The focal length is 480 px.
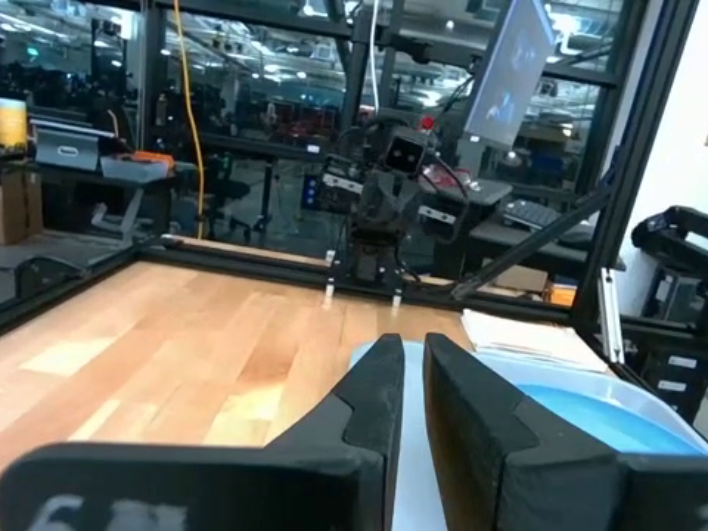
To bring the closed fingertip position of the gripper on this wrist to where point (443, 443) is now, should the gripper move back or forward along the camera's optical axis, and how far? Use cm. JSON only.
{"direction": "back", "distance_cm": 2.6}

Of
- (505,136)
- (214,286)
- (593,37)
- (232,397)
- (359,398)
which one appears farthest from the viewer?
(593,37)

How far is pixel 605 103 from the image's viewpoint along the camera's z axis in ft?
10.35

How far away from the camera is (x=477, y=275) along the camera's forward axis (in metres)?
0.83

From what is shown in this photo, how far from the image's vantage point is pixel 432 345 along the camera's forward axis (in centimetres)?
9.6

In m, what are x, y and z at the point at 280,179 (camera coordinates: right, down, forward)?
(-0.526, -0.623, 3.483)

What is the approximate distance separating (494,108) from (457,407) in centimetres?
139.0

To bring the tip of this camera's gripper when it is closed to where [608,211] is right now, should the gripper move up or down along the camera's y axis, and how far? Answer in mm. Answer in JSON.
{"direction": "up", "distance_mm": 106}

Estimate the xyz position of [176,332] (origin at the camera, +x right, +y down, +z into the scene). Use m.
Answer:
(-0.209, 0.079, 0.567)

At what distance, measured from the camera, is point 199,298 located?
68.2cm

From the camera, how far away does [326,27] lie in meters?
3.27

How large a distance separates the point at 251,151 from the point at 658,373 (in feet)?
10.16

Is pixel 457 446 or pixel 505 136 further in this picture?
pixel 505 136

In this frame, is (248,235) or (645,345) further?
(248,235)

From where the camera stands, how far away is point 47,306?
577 millimetres

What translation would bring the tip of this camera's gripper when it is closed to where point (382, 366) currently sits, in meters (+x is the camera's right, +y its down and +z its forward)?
(-0.008, -0.002, -0.024)

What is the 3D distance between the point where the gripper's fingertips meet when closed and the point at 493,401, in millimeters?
40

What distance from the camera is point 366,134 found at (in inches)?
25.60

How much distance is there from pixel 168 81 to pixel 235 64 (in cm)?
49.2

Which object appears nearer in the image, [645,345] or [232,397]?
[232,397]

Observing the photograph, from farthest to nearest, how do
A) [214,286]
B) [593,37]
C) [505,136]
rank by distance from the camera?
[593,37] > [505,136] > [214,286]

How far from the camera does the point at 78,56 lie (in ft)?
11.30

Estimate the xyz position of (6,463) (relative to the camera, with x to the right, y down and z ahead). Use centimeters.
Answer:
(-24.2, 13.8, 33.4)

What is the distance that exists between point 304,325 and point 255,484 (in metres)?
0.62

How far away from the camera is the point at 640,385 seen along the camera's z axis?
2.116ft

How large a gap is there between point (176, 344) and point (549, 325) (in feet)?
1.92

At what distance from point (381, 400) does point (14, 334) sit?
1.861ft
